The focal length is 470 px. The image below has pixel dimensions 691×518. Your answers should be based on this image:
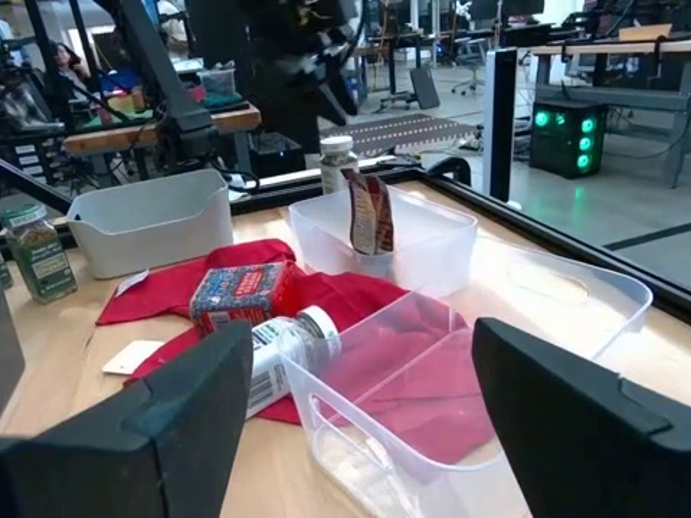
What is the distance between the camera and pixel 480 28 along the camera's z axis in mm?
4644

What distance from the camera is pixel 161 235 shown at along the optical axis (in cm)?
56.3

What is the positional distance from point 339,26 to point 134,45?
0.333 meters

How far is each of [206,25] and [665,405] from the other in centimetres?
261.6

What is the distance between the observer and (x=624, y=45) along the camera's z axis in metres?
3.596

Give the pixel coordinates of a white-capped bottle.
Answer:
[334, 161]

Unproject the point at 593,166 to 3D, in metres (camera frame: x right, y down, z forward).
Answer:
(2.126, -0.797, 4.091)

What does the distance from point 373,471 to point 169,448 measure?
0.691 ft

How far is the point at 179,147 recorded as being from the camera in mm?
652

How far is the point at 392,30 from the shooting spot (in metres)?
4.644

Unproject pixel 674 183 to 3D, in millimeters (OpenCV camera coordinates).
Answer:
(2571, -592, 3753)

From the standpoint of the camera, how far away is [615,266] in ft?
1.460

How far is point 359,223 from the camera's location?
448 millimetres

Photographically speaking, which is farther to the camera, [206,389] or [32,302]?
[32,302]

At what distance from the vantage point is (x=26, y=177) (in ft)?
2.150

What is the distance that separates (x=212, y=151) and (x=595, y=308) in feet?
1.783

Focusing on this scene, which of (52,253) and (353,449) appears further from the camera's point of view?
(52,253)
